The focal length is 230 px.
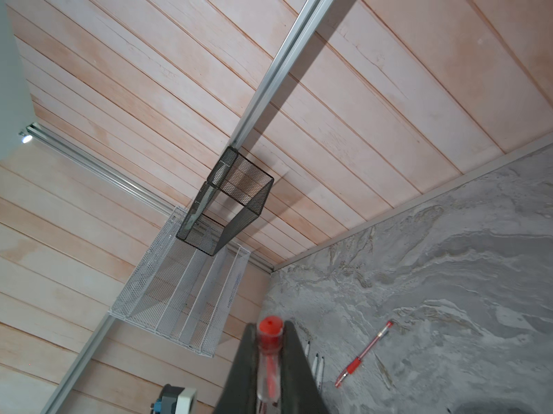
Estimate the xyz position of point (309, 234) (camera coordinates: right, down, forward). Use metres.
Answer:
(0.104, 0.081, 0.748)

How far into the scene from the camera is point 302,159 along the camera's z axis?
55.4 cm

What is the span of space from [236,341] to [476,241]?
29.63 inches

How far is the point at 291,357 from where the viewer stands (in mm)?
73

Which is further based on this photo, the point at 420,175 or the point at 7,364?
the point at 7,364

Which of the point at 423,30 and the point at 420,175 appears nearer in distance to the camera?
the point at 423,30

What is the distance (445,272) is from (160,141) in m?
0.71

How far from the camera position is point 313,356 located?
1.696 ft

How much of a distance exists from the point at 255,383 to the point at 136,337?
80.0 cm

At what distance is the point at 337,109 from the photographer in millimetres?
447

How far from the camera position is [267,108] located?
490 mm

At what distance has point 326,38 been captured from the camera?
1.220 feet

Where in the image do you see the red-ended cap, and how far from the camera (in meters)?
[270,338], 0.082 meters

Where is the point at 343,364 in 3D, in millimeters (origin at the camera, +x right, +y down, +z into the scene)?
(124, 278, 444)

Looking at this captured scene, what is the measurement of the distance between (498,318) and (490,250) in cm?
8.7

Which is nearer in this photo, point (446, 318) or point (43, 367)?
point (446, 318)

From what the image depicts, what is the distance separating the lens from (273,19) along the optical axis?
14.66 inches

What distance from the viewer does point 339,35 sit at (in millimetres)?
364
